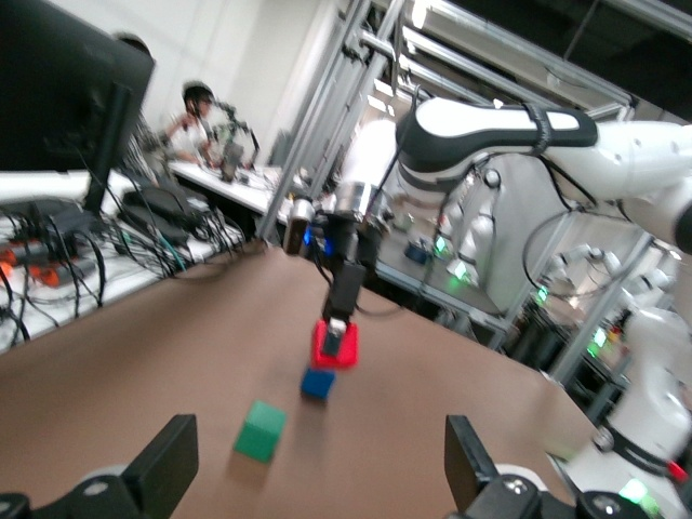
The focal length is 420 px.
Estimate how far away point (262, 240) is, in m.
1.51
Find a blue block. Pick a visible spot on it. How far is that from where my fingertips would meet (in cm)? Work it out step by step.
Where the fingertips would meet: at (323, 422), depth ≈ 16.4 cm
Blue block: at (318, 381), depth ≈ 73.5 cm
Ahead = object depth − fingertip depth = 73.5 − 16.4 = 57.1 cm
Right of the fingertips ≈ -4.4 cm
Down from the fingertips ≈ 14.3 cm
Straight-line distance = √(ahead² + right² + down²) = √(57.1² + (-4.4)² + 14.3²) = 59.0 cm
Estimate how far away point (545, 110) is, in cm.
58.0
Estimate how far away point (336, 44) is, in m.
1.35
